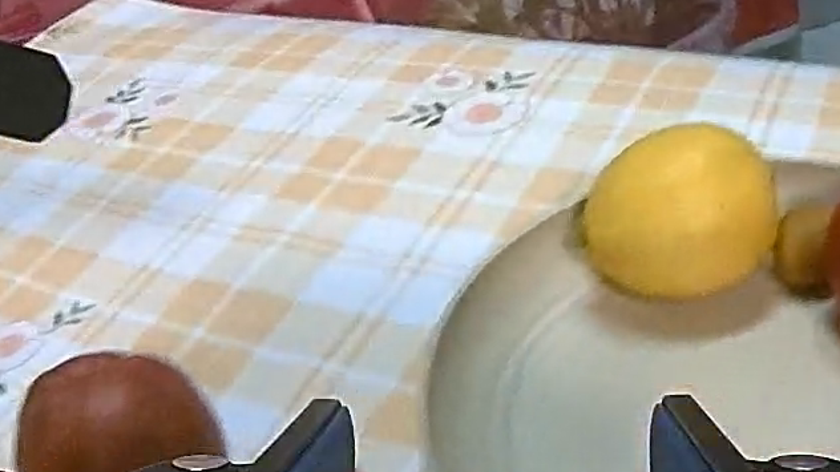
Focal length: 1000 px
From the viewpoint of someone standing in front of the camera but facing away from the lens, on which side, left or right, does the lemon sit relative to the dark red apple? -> right
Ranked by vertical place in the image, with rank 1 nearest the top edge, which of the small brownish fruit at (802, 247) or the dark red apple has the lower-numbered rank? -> the small brownish fruit
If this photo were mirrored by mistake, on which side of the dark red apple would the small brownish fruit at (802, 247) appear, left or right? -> left
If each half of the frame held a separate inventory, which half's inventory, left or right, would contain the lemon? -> right
